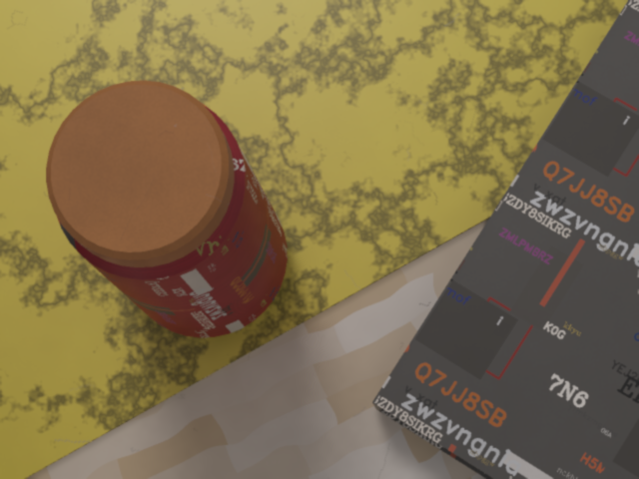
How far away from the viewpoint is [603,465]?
2.053 feet

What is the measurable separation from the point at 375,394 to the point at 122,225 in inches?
6.21

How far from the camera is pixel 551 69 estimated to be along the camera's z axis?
68.0 cm

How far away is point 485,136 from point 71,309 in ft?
0.559

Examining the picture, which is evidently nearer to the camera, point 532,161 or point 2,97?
point 532,161

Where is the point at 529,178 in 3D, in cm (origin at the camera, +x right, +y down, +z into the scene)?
(7.6, -2.2, 65.1)

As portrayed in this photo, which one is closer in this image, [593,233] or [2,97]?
[593,233]

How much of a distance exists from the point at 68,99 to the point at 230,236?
163 millimetres

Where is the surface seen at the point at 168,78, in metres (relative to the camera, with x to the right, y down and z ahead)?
(-0.059, -0.063, 0.695)

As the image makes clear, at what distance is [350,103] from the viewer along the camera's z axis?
0.685 meters

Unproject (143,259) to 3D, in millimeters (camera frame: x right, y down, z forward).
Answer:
(-53, 6, 541)

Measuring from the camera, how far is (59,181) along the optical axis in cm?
54.6

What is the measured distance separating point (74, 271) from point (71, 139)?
141mm

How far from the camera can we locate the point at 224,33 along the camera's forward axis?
697 mm

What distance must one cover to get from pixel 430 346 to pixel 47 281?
151mm

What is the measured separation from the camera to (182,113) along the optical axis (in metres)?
0.547

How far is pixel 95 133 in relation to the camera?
54.8 cm

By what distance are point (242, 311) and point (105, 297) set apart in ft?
0.212

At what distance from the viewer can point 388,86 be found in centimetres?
68.5

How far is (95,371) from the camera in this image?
2.207 ft
